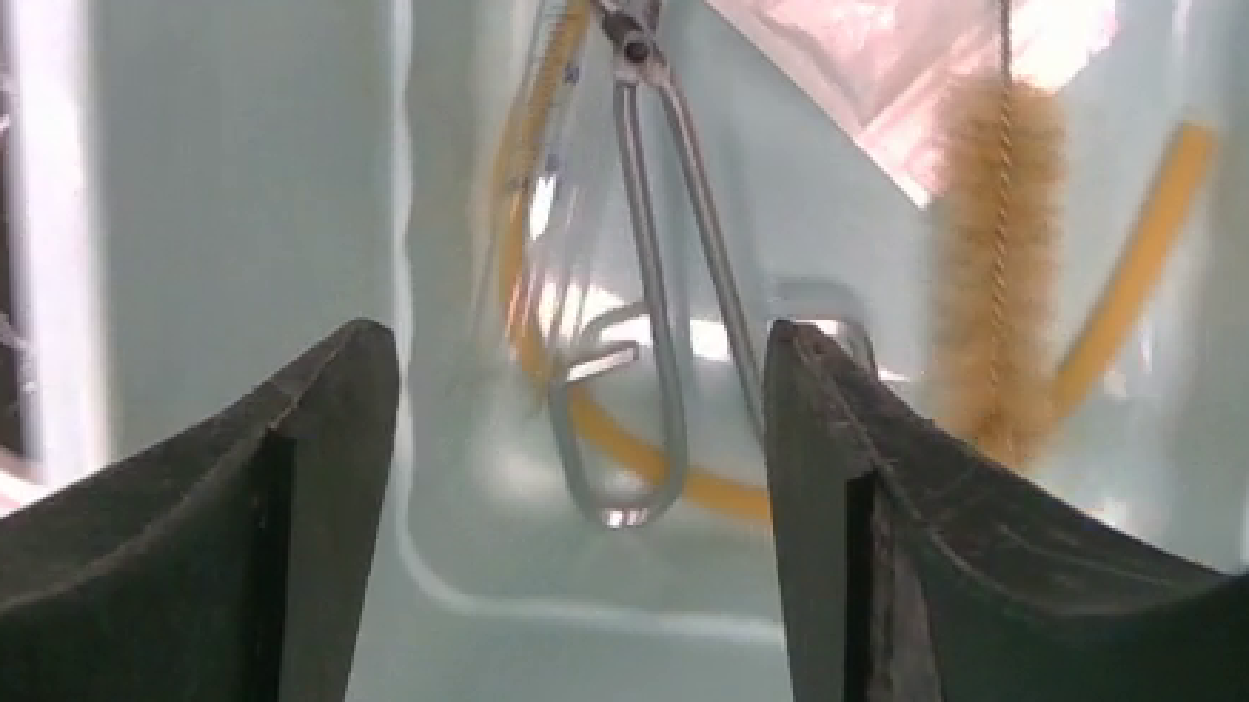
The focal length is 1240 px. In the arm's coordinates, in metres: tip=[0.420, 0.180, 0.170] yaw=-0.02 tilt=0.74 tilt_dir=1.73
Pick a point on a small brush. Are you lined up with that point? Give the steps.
Small brush: at (1002, 172)
Spot straight below the gripper: (693, 188)
Error right in the picture ≈ 0.069 m
Error up in the picture ≈ 0.004 m
Picture right, in the arm's axes = (cos(yaw), sin(yaw)) = (cos(-0.02), sin(-0.02)) = (1.000, -0.020)
Picture up, in the arm's axes = (-sin(yaw), cos(yaw)) = (0.020, 1.000)
Move = error right · picture right + error up · picture up = 0.069 · (1.000, -0.020) + 0.004 · (0.020, 1.000) = (0.069, 0.003) m
Goal = tip + move = (0.420, 0.180) + (0.069, 0.003) = (0.489, 0.183) m
Length of the move = √(0.069² + 0.003²) = 0.069 m
Lined up (within 0.02 m)? 0.069 ≥ 0.02, so no
